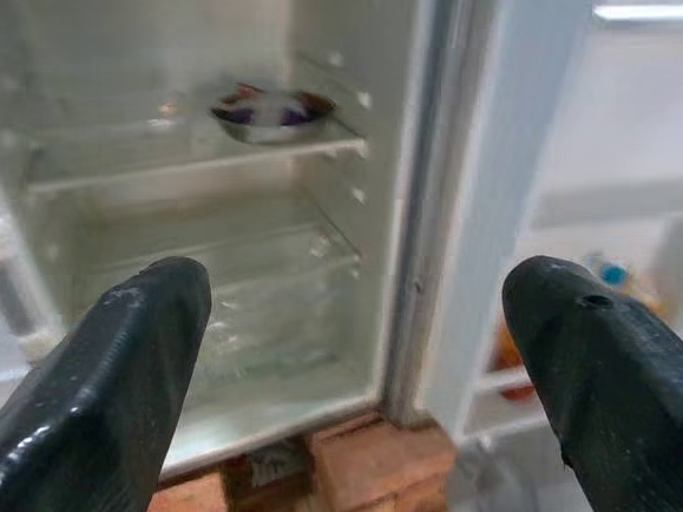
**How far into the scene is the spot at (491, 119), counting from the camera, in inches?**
Around 15.8 inches.

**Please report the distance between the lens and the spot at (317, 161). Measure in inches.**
26.0 inches or so.

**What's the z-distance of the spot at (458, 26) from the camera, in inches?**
That's 15.1 inches.

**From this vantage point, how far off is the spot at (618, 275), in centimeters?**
Its depth is about 60.2 centimeters.

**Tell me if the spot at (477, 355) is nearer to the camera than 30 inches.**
yep

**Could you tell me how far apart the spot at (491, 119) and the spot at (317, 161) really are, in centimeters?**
Best guess: 30.1 centimeters.

